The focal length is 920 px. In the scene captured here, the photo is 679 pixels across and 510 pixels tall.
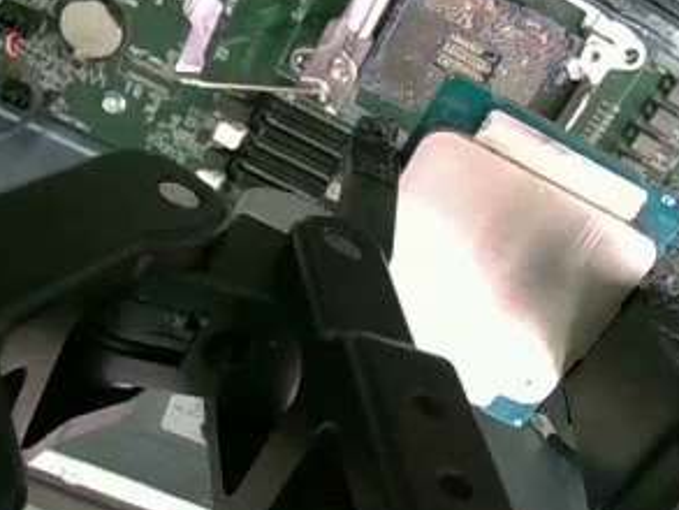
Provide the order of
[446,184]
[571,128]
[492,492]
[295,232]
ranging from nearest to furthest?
1. [492,492]
2. [295,232]
3. [446,184]
4. [571,128]

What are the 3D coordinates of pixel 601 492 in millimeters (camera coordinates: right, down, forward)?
(39, 35, 131)

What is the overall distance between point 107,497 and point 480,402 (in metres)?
0.106

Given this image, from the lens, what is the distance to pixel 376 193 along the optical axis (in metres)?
0.130

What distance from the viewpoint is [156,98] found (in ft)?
1.086

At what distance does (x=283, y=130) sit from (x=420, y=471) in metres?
0.263

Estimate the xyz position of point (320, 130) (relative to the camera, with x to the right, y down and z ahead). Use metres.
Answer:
(-0.006, -0.043, 0.327)

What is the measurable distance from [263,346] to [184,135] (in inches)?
9.45

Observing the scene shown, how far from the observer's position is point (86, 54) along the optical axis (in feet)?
1.048

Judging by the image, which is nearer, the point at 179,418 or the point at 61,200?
the point at 61,200

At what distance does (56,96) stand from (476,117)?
23.3 cm

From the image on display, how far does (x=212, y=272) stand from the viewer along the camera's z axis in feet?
0.343

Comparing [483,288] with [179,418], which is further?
[179,418]

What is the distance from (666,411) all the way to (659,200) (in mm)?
35

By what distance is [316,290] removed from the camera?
0.324 ft

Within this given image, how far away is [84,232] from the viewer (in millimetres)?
93

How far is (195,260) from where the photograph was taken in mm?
104

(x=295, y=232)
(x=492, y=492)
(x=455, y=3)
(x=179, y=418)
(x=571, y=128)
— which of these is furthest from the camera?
(x=571, y=128)

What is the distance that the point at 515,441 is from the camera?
32.5 centimetres

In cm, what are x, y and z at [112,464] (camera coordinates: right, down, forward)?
(-5.4, 5.0, 22.3)

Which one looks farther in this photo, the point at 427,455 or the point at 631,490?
the point at 631,490

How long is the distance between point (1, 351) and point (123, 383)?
28 millimetres

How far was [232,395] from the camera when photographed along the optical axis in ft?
0.357
